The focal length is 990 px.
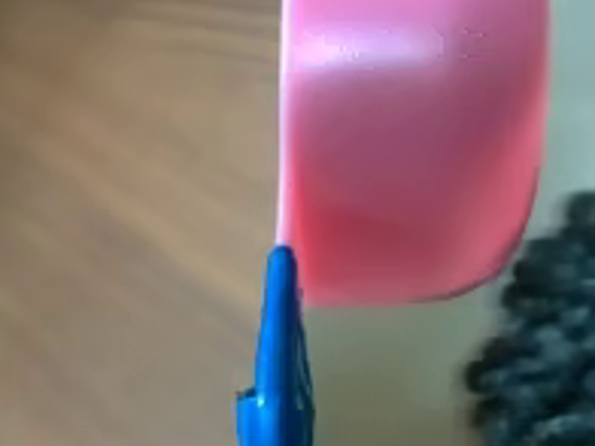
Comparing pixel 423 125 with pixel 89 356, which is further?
pixel 89 356

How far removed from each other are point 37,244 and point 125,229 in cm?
8.9

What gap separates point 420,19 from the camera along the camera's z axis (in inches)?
4.85

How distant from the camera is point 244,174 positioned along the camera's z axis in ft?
1.566

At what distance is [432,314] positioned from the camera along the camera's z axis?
28.0 cm

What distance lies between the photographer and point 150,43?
0.595 metres

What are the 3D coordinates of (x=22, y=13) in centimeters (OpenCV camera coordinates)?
(-20.8, -15.8, 75.2)

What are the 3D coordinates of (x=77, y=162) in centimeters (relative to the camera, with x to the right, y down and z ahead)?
(-13.4, -3.6, 60.0)

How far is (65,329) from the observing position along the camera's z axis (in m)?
0.533

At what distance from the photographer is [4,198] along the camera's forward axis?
64.7 centimetres

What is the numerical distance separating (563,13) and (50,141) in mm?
450

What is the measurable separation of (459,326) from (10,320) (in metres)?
0.368

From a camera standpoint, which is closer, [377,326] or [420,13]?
[420,13]

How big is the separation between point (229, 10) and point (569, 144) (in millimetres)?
314

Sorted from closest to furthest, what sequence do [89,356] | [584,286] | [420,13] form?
[420,13] < [584,286] < [89,356]

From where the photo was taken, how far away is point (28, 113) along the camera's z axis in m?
0.676

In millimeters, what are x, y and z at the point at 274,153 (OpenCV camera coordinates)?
(-11, -33, 469)

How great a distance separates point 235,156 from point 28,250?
17.6 cm

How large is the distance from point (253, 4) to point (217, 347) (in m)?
0.197

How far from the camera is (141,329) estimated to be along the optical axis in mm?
486

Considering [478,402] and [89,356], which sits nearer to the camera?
[478,402]

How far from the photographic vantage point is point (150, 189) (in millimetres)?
529

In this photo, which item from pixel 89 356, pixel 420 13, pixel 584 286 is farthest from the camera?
pixel 89 356
